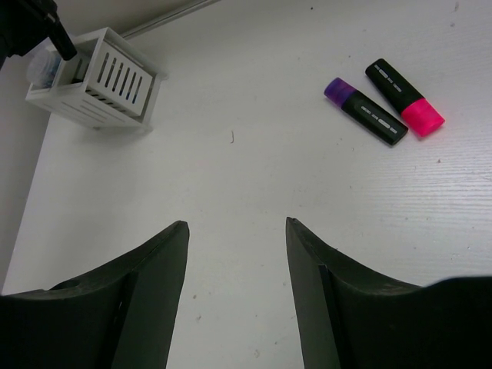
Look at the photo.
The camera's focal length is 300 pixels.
the white slotted organiser @ <106, 88> fingertip range: 16 inches
lateral correction for the purple-capped highlighter: right
lateral gap to the pink cap @ <423, 118>: 7 inches to the right
the purple cap @ <339, 90> offset left or right: 4 inches to the right
estimated depth of the pink cap @ <423, 118>: 12 inches
